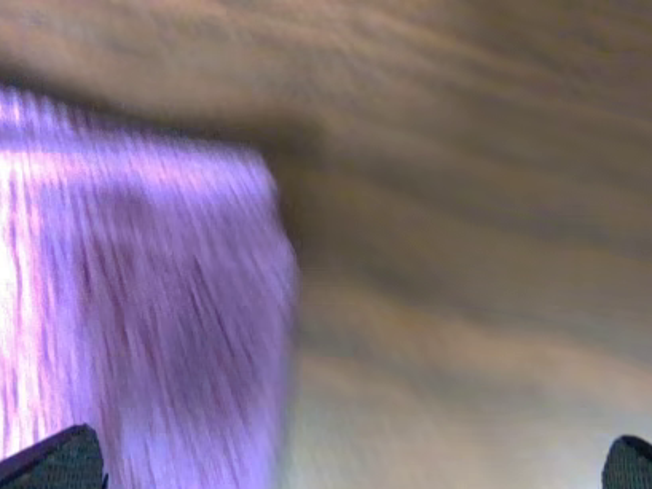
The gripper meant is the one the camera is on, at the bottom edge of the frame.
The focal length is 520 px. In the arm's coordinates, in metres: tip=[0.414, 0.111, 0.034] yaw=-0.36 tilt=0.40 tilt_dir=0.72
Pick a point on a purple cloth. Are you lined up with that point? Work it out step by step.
Purple cloth: pixel (72, 271)
Where the gripper would land: (317, 404)
Offset right in the image ~ -0.058 m
Offset up in the image ~ 0.036 m
Image right, in the arm's axes = (cos(yaw), sin(yaw)) = (cos(-0.36), sin(-0.36)) = (0.936, -0.352)
Image up, in the arm's axes = (-sin(yaw), cos(yaw)) = (0.352, 0.936)
Move = offset right * image right + offset up * image up = -0.058 * (0.936, -0.352) + 0.036 * (0.352, 0.936) = (-0.042, 0.054) m
Goal = tip + move = (0.414, 0.111) + (-0.042, 0.054) = (0.372, 0.165) m
Length of the move = sqrt((-0.042)**2 + 0.054**2) = 0.068 m
Lined up (within 0.02 m)? 0.068 >= 0.02, so no
